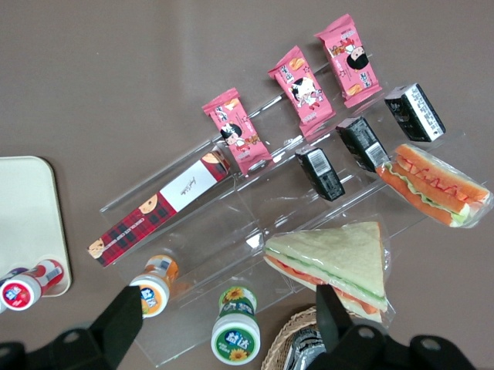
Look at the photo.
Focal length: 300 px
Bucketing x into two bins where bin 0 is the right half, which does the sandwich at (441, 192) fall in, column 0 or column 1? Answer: column 0
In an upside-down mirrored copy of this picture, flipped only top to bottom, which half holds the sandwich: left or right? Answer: right
